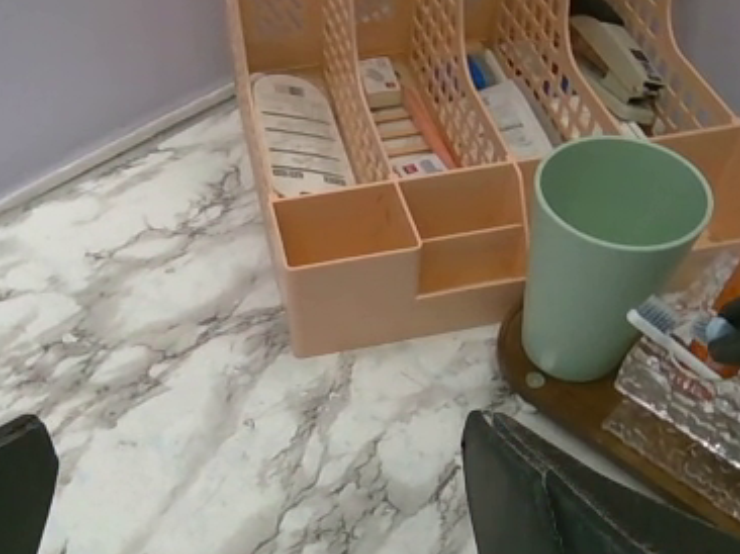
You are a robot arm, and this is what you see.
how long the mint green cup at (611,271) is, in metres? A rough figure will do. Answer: 0.13
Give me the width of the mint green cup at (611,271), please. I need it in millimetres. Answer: 76
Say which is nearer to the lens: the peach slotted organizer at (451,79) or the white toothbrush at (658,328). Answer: white toothbrush
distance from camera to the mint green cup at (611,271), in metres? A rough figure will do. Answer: 0.39
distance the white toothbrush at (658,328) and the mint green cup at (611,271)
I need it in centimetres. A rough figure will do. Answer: 4
